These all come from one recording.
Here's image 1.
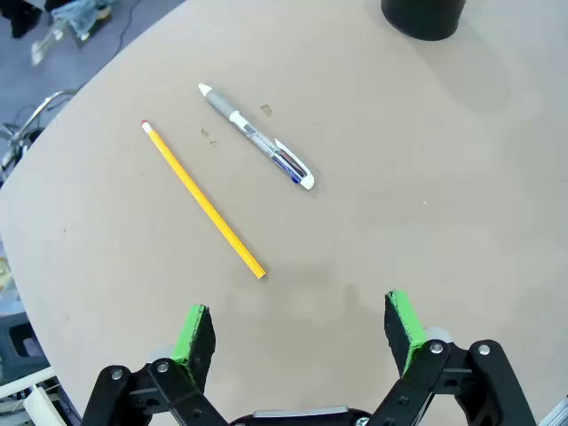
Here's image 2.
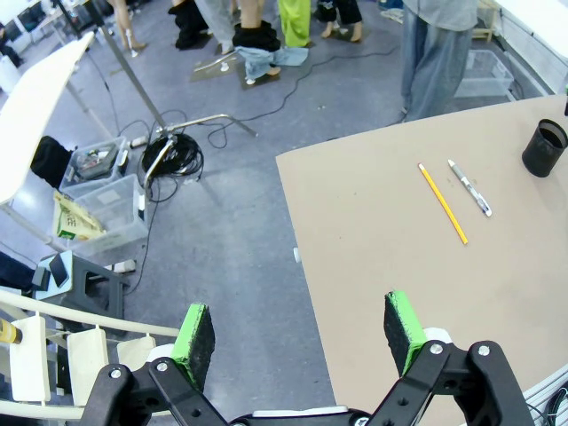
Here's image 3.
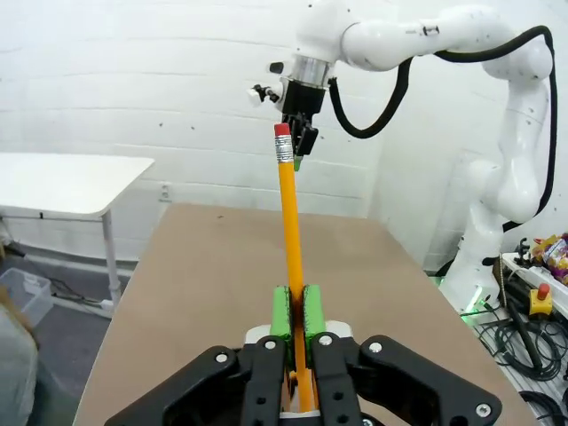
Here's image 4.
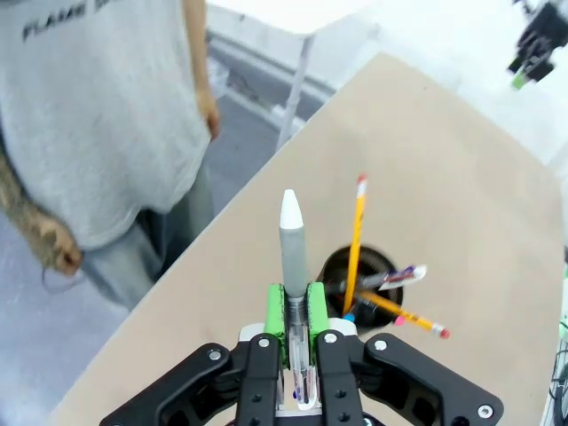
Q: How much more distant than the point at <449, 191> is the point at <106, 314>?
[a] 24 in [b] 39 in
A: a
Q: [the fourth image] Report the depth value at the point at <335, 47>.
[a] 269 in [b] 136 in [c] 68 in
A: c
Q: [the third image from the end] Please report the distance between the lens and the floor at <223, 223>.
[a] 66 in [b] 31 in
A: a
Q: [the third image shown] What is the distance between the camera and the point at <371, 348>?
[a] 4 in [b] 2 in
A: a
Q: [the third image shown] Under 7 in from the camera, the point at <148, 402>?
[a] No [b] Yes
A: b
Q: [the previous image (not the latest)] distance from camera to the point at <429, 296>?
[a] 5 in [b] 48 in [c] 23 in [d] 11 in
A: c
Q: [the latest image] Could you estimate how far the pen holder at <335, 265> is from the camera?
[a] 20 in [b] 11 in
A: b
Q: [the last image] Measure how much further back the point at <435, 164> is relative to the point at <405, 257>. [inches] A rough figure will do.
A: 4 in.
